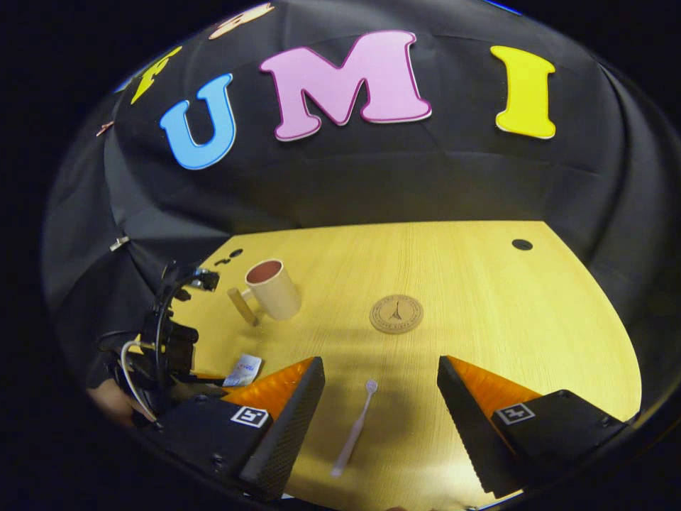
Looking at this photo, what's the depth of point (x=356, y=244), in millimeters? Approximately 606mm.
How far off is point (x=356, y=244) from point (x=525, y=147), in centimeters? Roughly 53.7cm in a straight line.
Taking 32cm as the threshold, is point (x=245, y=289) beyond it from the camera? Yes.
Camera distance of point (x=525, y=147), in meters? Roughly 0.358m from the viewpoint.
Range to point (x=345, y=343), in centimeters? 32.7cm or so.
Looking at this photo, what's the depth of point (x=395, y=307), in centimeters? About 37.1cm from the camera.
